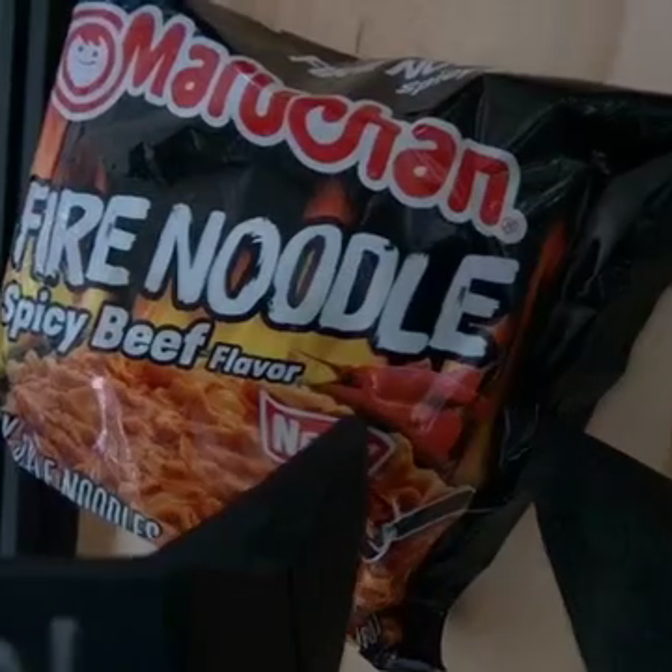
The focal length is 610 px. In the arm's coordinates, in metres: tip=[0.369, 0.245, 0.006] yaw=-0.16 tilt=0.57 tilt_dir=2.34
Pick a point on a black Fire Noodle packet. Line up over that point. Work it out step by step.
Black Fire Noodle packet: pixel (346, 297)
Going straight down, the gripper lands at: (461, 447)
Offset right in the image ≈ -0.015 m
Offset up in the image ≈ 0.027 m
Image right, in the arm's axes = (cos(yaw), sin(yaw)) = (cos(-0.16), sin(-0.16)) = (0.987, -0.159)
Image up, in the arm's axes = (-sin(yaw), cos(yaw)) = (0.159, 0.987)
Move = offset right × image right + offset up × image up = -0.015 × (0.987, -0.159) + 0.027 × (0.159, 0.987) = (-0.011, 0.029) m
Target = tip + move = (0.369, 0.245) + (-0.011, 0.029) = (0.358, 0.274) m
Length of the move = √((-0.011)² + 0.029²) = 0.031 m
Lined up already (within 0.02 m)? 0.031 ≥ 0.02, so no
